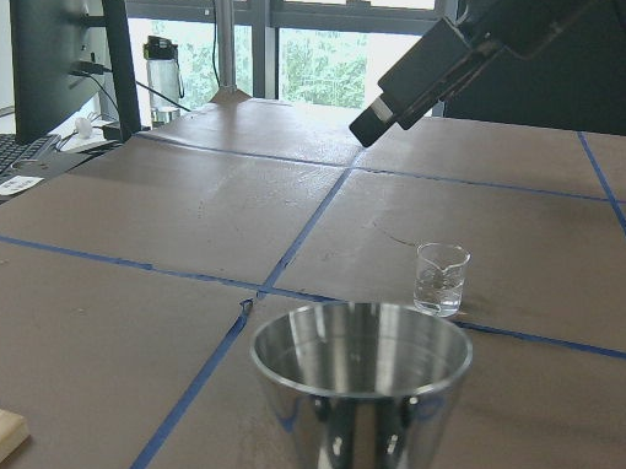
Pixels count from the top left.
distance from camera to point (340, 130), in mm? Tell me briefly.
Along the camera's viewing axis, point (340, 130) is 1126 mm out.
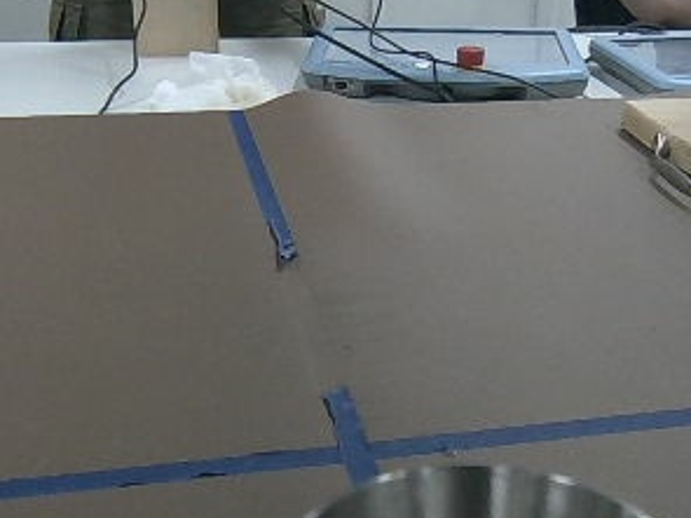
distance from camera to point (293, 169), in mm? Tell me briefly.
Along the camera's viewing axis, point (293, 169) is 606 mm out.
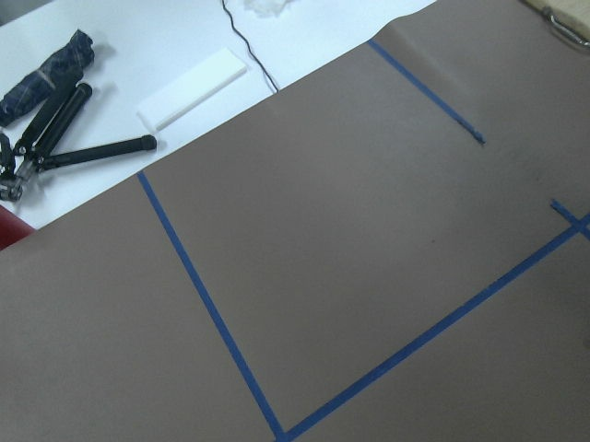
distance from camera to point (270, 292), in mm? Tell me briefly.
Along the camera's viewing axis, point (270, 292) is 499 mm out.
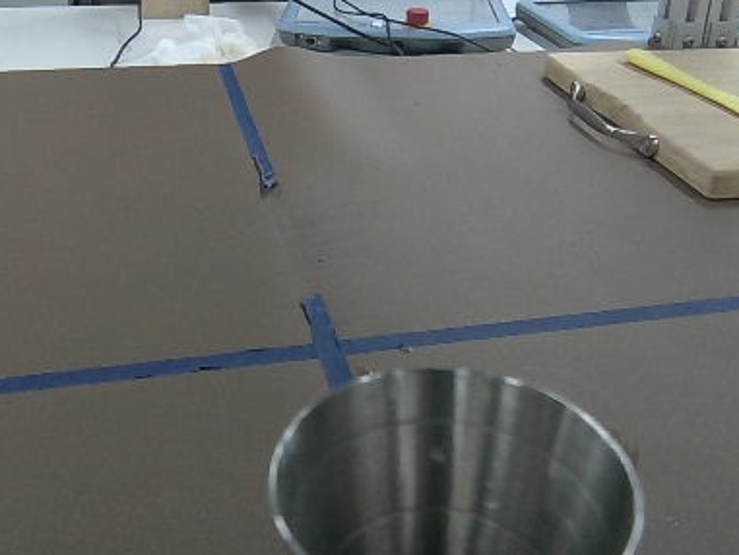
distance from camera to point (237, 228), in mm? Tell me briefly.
Along the camera's viewing axis, point (237, 228) is 444 mm out.
